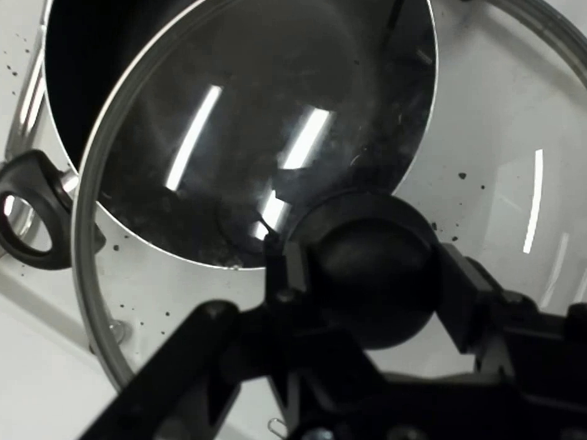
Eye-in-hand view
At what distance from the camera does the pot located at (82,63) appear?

32.2 centimetres

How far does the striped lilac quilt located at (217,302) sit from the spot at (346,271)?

I don't see a striped lilac quilt.

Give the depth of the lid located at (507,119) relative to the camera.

37.6 centimetres

